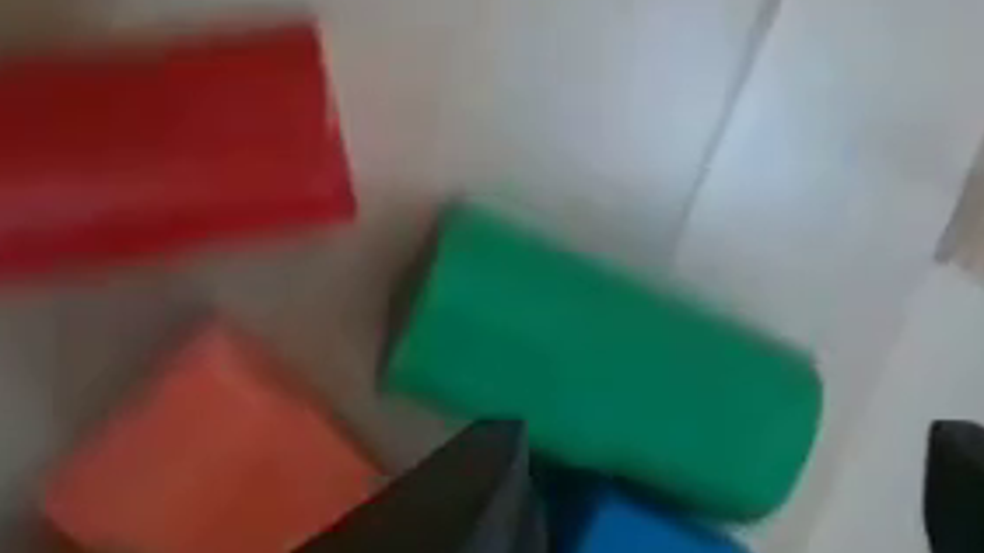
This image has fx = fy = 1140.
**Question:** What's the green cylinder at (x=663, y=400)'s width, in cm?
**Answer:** 2.7 cm

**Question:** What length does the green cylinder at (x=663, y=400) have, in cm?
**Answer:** 6.2 cm

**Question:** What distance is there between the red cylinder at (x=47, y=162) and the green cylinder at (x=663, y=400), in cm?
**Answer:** 8.5 cm

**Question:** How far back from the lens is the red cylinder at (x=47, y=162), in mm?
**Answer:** 138 mm

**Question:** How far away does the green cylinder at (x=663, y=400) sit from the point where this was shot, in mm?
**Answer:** 160 mm

